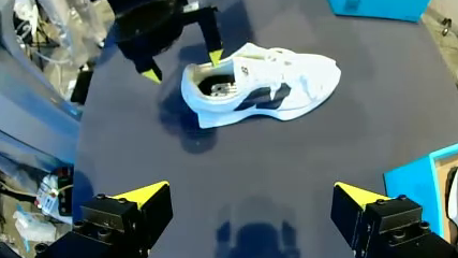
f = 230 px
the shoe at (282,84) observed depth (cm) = 36.8
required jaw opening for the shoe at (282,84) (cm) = 11.7
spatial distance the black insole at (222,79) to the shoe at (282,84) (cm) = 10.9
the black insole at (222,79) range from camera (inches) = 15.8
